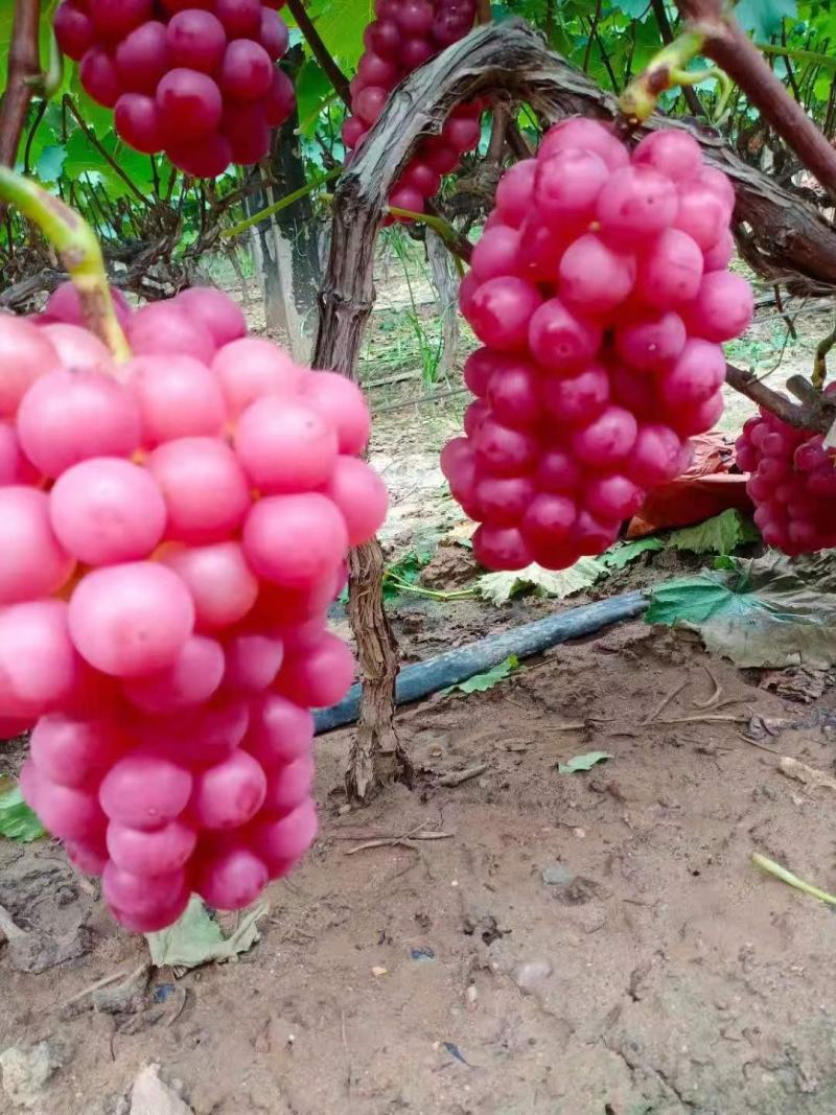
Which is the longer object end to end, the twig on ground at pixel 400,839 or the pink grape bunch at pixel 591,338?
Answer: pink grape bunch
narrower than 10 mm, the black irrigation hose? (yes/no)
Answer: No
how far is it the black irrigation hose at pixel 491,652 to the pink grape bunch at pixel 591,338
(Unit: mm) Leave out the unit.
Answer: 573
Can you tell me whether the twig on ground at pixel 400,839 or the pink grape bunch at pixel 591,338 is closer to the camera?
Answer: pink grape bunch
